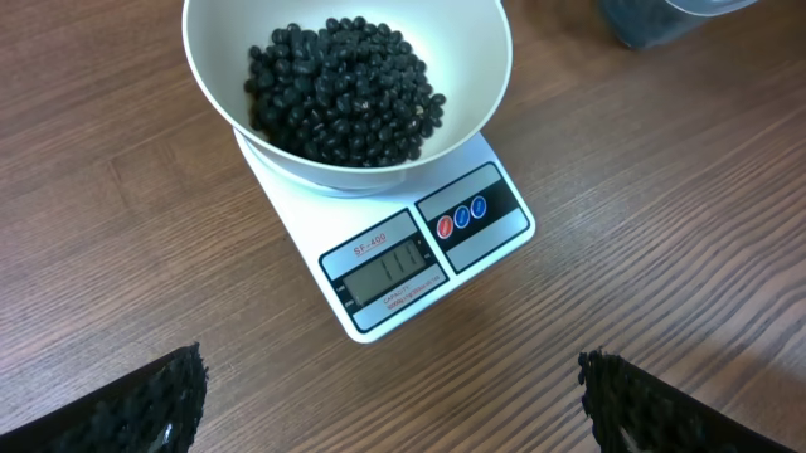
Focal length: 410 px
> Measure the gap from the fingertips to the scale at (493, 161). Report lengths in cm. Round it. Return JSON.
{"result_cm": 22}
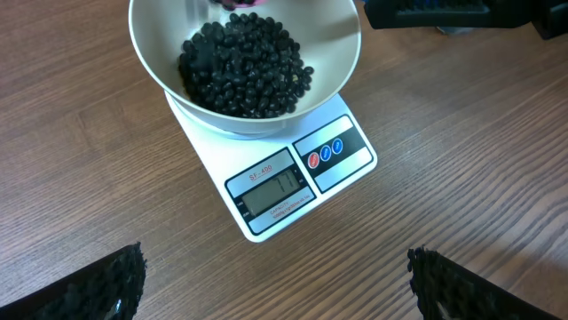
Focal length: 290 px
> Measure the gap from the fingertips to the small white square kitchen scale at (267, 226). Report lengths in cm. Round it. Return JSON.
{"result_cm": 16}
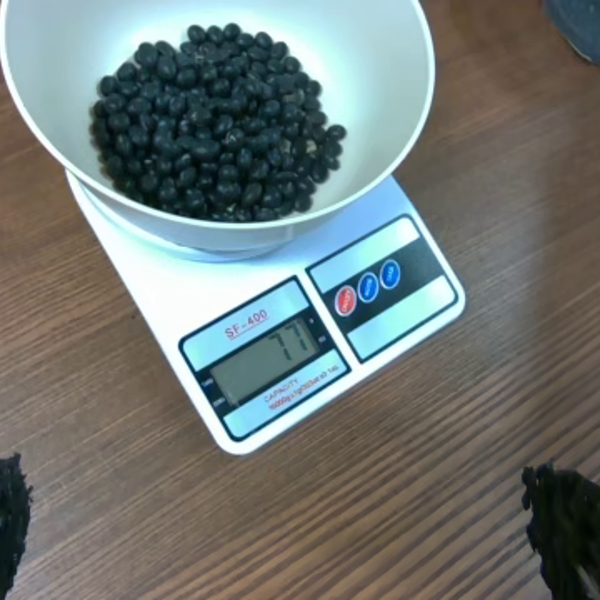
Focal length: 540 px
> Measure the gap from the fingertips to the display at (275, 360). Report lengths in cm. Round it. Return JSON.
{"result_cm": 17}
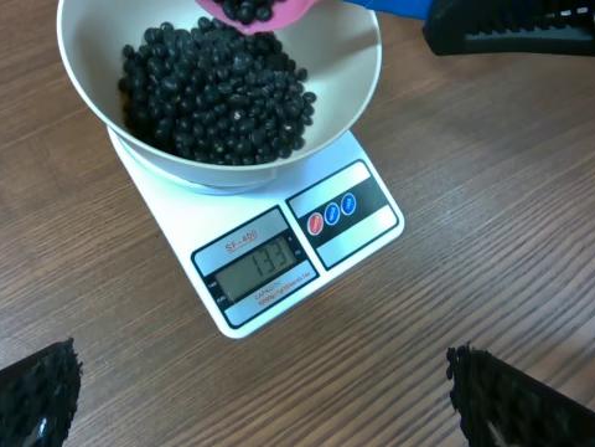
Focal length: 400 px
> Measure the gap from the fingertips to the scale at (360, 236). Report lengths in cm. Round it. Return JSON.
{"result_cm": 20}
